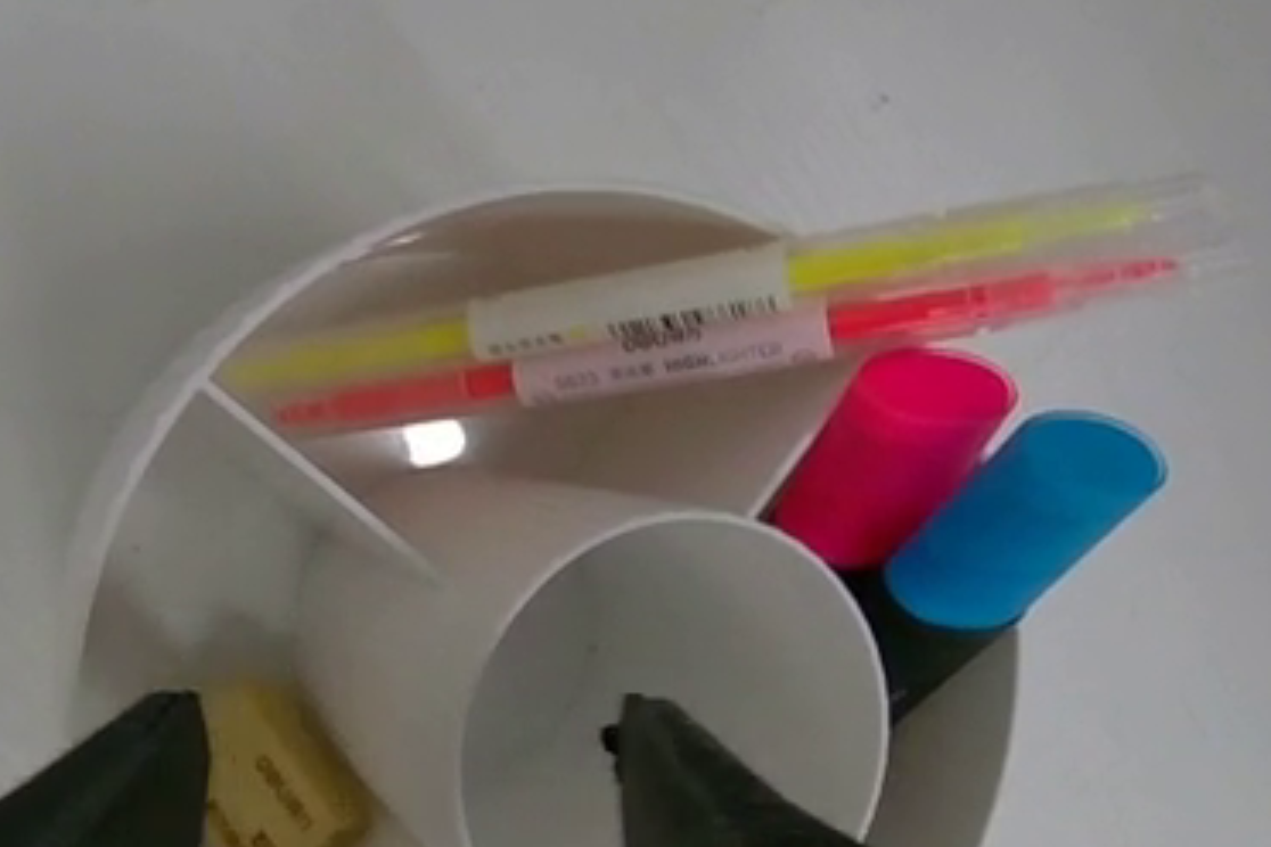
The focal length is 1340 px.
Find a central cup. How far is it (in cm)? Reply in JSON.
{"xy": [466, 691], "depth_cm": 15.6}
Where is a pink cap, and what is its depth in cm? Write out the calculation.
Pixel: (920, 411)
Endpoints: (833, 413), (953, 491)
Apparent size = sqrt((953 - 833)**2 + (491 - 413)**2) = 143 px
Physical size ~ 2.0 cm
Depth = focal length * physical size / apparent size = 1340 * 2.0 / 143 = 18.7 cm
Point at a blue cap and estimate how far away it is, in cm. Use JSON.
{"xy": [1064, 479], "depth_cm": 17.9}
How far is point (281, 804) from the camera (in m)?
0.212
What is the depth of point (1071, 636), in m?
0.335
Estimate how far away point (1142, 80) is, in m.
0.322
